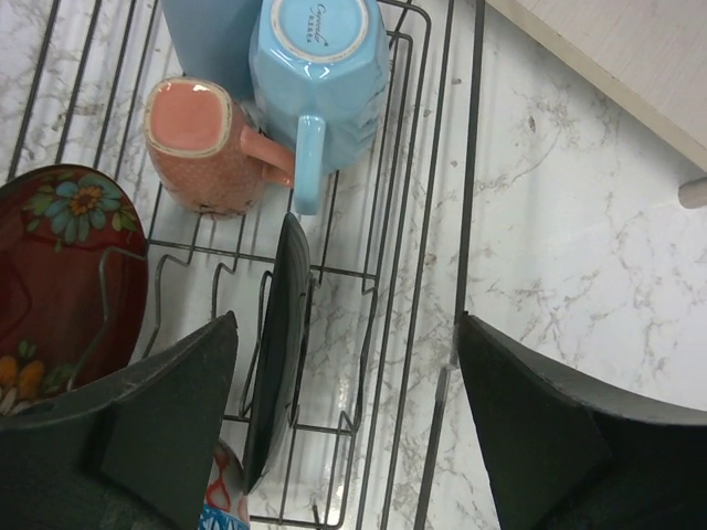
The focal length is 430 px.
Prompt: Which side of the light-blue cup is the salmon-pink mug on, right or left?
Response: Left.

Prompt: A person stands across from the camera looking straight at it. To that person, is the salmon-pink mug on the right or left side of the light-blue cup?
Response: Right.

